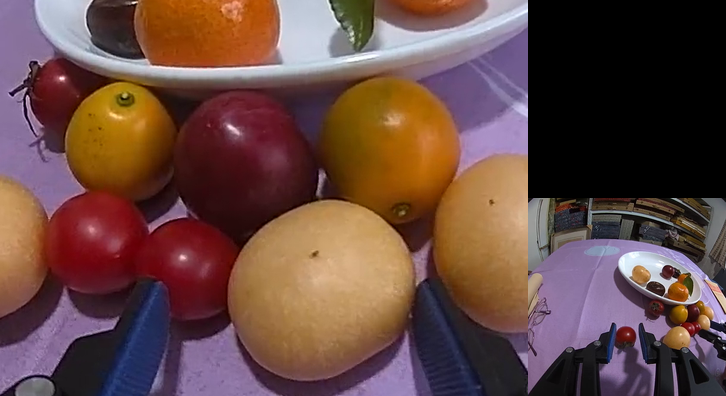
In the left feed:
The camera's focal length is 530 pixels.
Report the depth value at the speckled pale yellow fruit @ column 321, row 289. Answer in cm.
10.5 centimeters
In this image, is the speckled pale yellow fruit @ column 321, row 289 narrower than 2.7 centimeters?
Nope
